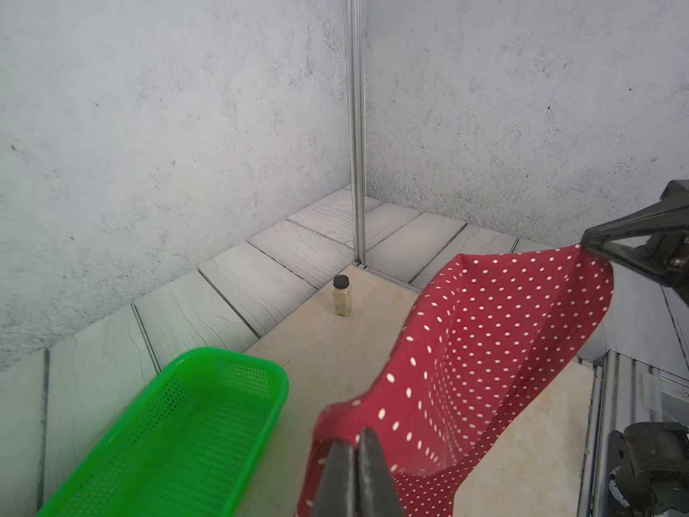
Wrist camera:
I'd like the distance from the camera to the spot at 21,362. Answer in a sentence.

I'd say 551 millimetres.

I'd like the distance from the camera to the spot at 190,269. Answer in a sentence.

I'd say 793 millimetres.

I'd like the distance from the camera to the spot at 215,15. Answer in a sentence.

I'd say 636 millimetres.

I'd like the distance from the camera to the spot at 137,431. Answer in a sentence.

I'd say 482 millimetres.

I'd like the distance from the camera to the spot at 417,171. Answer in a sentence.

I'd say 890 millimetres.

I'd like the distance from the camera to the spot at 232,283. Answer in a sentence.

I'd say 761 millimetres.

